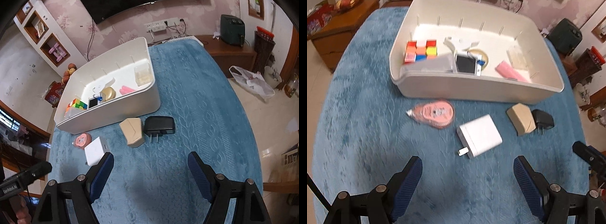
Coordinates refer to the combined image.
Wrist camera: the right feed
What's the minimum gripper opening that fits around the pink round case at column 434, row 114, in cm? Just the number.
4.0

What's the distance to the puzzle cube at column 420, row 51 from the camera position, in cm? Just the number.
21.5

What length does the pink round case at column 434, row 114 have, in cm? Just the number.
6.6

